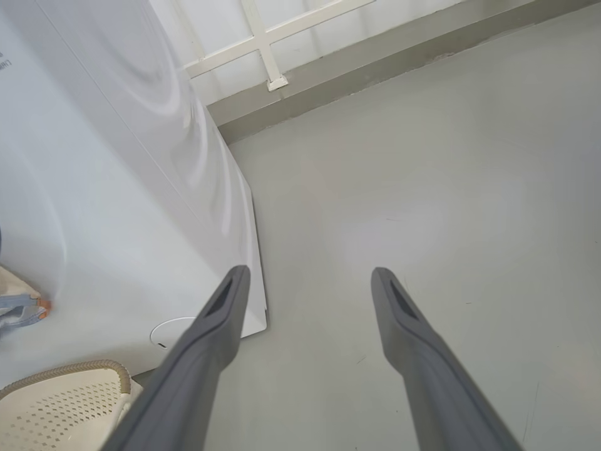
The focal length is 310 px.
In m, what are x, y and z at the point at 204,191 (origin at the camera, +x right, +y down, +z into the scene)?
(-0.133, -0.046, 0.427)

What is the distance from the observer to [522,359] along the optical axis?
1.189ft

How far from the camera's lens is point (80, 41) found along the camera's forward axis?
25.3cm

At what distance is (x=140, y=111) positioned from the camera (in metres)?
0.32

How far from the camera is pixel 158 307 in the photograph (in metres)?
0.40

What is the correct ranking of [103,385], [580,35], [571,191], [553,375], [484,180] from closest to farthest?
1. [553,375]
2. [103,385]
3. [571,191]
4. [484,180]
5. [580,35]

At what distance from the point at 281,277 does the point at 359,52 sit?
33.35 inches

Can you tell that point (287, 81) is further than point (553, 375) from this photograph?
Yes

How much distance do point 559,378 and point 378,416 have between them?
21.0 cm

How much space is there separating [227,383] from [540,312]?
1.458 ft

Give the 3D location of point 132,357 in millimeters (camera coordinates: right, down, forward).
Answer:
(-253, 198, 460)

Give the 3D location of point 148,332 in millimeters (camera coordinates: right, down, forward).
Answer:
(-212, 150, 428)

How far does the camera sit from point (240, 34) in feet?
3.10

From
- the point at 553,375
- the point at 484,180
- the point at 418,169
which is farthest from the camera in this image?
the point at 418,169

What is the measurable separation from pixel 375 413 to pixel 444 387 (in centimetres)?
37.8

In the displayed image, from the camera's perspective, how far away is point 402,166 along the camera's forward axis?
671 mm

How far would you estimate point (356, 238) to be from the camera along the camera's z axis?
22.64 inches

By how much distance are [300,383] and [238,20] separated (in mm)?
990

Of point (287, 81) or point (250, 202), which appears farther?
point (287, 81)

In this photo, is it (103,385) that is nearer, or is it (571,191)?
(103,385)

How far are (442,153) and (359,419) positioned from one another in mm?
534

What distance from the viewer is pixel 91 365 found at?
40.2 centimetres

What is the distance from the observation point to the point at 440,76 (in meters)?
0.89
